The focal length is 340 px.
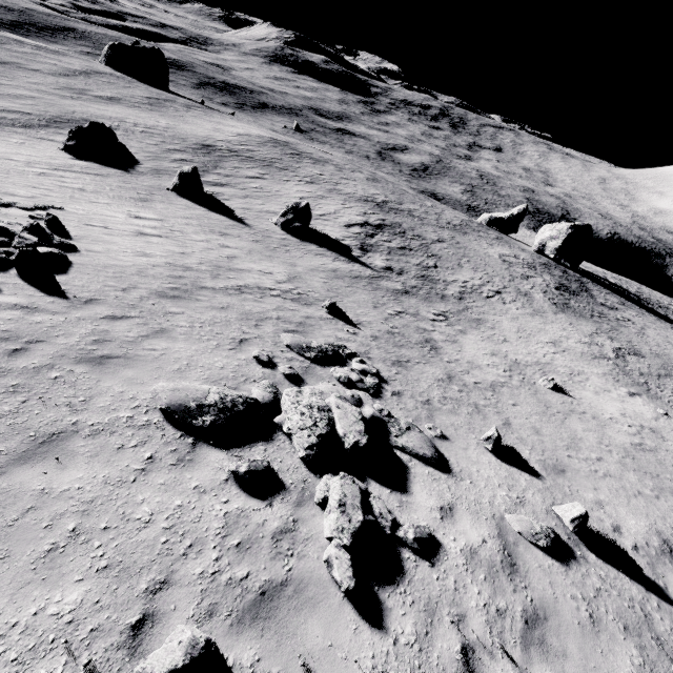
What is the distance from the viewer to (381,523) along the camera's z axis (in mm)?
5770

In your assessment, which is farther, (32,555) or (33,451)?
(33,451)

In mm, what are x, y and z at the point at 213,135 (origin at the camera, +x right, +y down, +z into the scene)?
(-16610, -27304, 45625)

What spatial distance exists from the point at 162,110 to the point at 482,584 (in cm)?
6496

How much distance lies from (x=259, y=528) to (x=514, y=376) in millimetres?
14437

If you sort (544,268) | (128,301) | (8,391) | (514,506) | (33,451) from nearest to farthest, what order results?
(33,451) < (8,391) < (514,506) < (128,301) < (544,268)

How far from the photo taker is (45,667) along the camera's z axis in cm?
321

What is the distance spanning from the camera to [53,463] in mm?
4906

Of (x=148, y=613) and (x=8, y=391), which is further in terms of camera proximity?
(x=8, y=391)

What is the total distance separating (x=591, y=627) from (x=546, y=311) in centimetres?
2674

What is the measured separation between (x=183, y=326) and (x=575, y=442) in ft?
44.7

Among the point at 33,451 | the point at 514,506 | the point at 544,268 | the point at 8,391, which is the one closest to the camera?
the point at 33,451

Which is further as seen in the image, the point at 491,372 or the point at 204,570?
the point at 491,372

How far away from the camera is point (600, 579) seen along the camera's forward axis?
662 cm

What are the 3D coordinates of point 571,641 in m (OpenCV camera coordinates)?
(3.62, 4.71, 5.18)

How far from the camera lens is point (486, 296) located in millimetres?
26891

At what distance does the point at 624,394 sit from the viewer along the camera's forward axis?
59.9 ft

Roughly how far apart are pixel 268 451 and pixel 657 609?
8.14m

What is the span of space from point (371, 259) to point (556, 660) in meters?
23.6

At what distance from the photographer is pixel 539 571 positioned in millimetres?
6188

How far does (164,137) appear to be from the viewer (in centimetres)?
3938

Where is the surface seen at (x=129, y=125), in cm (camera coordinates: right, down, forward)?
(-2447, -2496, 3984)

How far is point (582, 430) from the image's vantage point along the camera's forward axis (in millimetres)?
12883
